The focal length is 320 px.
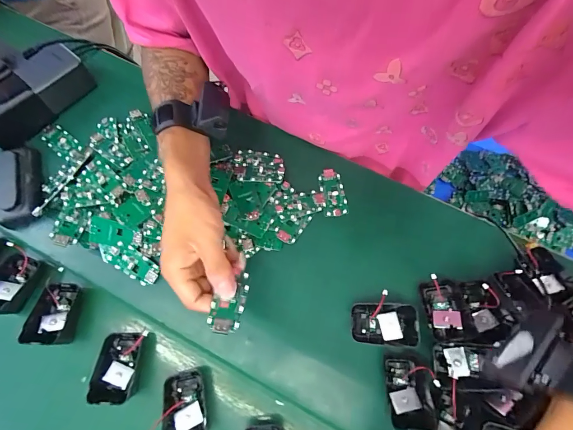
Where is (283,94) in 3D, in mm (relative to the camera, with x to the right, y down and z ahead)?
(-3, -132, 353)

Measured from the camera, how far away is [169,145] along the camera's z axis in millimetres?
330

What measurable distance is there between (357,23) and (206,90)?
0.621 ft

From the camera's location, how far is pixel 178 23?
13.87 inches

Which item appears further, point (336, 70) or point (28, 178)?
point (28, 178)

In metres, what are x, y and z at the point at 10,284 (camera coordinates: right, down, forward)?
(-0.331, 0.083, 0.380)

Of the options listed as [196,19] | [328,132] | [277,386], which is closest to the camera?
[196,19]

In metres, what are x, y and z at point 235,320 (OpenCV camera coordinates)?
(-0.046, 0.095, 0.292)

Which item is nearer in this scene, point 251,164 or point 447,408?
point 447,408

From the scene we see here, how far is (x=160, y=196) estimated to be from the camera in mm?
400

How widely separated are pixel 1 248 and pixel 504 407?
0.598 meters

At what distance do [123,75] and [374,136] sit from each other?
1.413ft

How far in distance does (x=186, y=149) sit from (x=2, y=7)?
0.506 meters

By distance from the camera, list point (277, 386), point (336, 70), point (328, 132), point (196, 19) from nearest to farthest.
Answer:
point (336, 70)
point (196, 19)
point (277, 386)
point (328, 132)

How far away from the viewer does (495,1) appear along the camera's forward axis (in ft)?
0.623

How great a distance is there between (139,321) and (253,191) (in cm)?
20.8

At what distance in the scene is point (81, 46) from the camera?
1.646 feet

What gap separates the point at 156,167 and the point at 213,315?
0.712ft

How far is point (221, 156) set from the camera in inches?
17.33

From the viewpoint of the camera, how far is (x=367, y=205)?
0.441 metres

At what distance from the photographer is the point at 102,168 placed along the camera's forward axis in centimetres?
40.9

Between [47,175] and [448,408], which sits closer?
[448,408]

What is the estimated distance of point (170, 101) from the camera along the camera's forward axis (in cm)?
34.8
